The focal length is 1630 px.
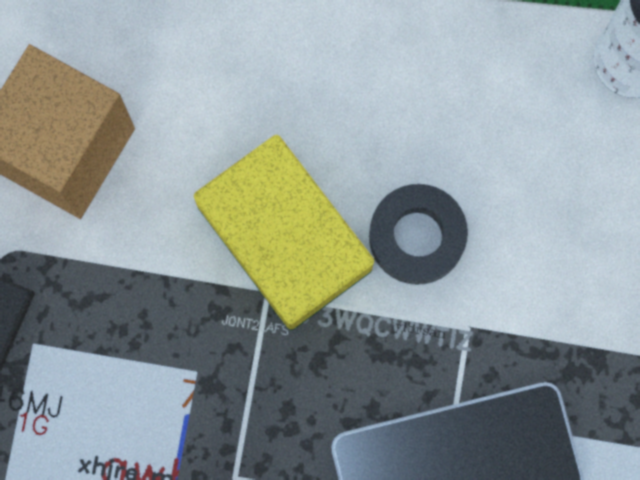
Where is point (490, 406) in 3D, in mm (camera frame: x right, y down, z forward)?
(109, 106, 1037)

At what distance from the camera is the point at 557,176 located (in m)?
1.073

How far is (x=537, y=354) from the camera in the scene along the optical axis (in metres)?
1.052

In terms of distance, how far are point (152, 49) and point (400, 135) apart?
17.5 cm

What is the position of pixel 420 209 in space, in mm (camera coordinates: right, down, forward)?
(65, -20, 1056)

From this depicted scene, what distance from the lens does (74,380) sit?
104.8cm

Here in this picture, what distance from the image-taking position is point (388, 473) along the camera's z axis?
3.378ft

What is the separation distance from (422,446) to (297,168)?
0.193m

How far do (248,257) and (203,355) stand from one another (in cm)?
7.4

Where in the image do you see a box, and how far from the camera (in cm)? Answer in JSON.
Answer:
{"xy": [59, 131], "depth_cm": 98.6}

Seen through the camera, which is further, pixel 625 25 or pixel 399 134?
pixel 399 134

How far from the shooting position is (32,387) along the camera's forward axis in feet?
3.435

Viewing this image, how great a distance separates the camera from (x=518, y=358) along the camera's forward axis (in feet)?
3.449

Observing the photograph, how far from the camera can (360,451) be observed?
1032 mm

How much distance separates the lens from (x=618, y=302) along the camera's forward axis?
1.058 metres

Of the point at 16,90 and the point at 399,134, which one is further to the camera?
the point at 399,134

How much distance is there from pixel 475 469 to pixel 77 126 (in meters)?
0.328
